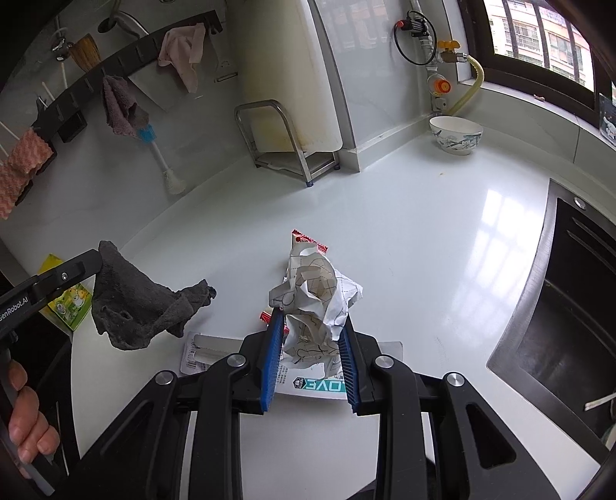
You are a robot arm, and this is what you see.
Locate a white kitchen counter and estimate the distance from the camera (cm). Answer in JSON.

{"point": [424, 239], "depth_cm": 27}

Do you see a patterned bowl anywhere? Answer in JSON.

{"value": true}

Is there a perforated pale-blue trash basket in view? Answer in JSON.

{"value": false}

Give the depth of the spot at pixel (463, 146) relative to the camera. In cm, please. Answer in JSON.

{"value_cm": 34}

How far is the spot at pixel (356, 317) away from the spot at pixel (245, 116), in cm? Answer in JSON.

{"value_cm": 47}

